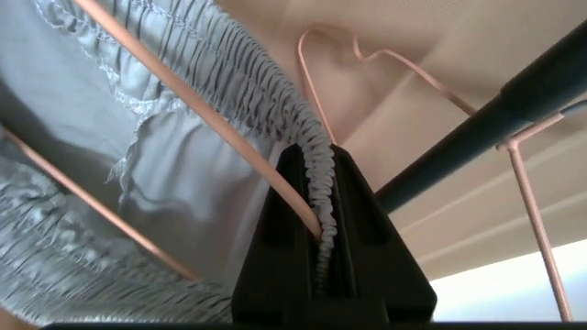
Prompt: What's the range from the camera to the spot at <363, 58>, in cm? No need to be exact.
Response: 32 cm

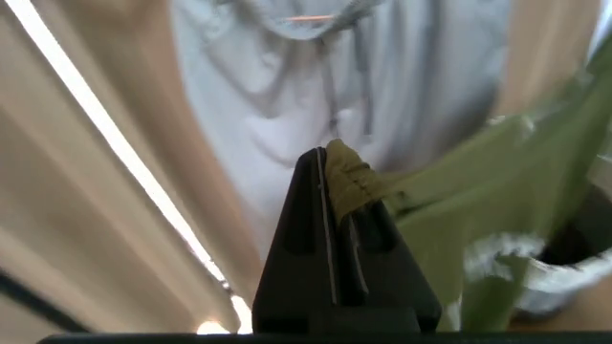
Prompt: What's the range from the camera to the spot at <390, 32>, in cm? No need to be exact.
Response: 32 cm

